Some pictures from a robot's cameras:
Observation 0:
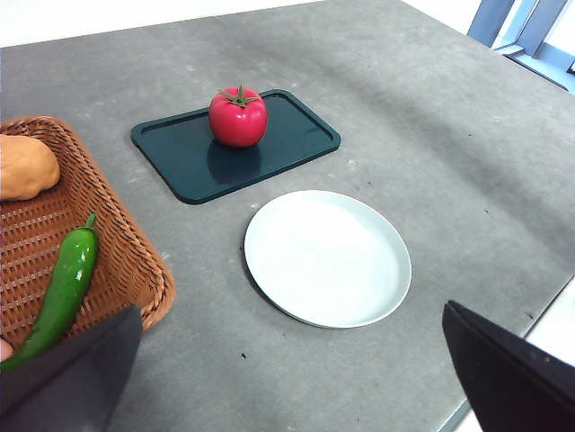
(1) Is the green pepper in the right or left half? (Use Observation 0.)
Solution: Left
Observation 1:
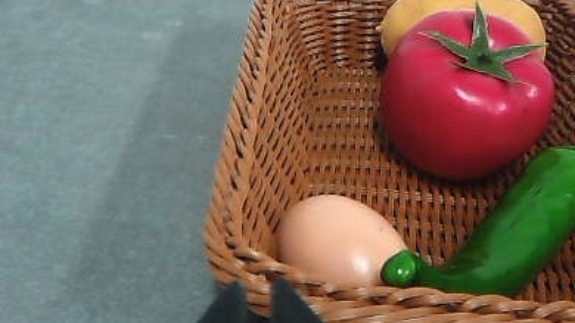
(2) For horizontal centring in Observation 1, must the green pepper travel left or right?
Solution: Left
